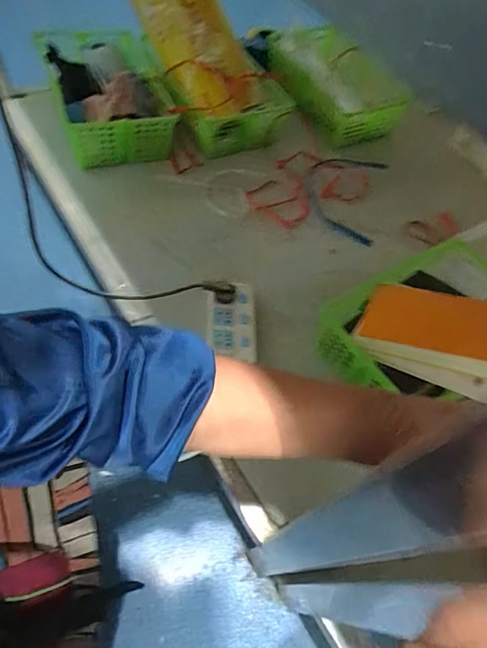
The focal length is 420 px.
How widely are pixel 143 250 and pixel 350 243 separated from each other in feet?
1.328

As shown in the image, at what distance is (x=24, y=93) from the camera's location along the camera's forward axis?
875mm

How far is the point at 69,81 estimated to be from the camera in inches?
33.75

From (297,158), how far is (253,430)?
79.0cm

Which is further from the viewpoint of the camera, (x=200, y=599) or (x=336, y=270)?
(x=336, y=270)

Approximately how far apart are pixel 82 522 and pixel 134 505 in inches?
8.00

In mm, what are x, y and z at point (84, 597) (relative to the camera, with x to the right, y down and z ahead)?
(-165, 284, 438)

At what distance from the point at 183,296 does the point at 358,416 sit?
411 mm

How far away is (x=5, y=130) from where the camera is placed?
0.428m

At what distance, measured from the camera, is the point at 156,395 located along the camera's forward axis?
0.943 ft

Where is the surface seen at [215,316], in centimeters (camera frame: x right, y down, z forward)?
(-4.4, -1.2, 66.0)

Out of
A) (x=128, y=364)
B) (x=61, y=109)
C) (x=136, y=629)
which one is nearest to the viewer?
(x=128, y=364)

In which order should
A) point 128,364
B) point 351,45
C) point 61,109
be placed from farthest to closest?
point 351,45
point 61,109
point 128,364

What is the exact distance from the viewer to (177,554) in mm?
654

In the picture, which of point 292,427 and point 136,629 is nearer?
point 292,427

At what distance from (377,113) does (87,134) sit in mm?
645

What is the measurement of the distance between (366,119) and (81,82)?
0.622 m

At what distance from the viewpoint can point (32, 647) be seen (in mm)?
359

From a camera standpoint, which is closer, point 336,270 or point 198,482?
point 198,482

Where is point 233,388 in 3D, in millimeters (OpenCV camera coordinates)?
(-7, 46, 299)

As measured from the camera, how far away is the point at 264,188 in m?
0.890

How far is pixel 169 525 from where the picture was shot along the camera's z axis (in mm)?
671

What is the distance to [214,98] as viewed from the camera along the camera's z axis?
850 millimetres
